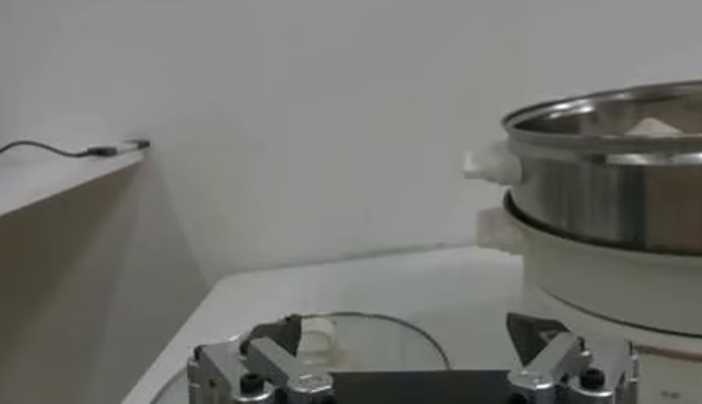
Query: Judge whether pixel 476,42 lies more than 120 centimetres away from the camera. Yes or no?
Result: No.
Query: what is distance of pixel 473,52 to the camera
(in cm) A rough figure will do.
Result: Estimated at 69 centimetres.
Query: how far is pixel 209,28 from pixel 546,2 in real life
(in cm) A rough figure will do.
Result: Looks like 46 centimetres.
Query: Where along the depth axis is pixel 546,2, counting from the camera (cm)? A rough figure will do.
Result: 67 centimetres from the camera.
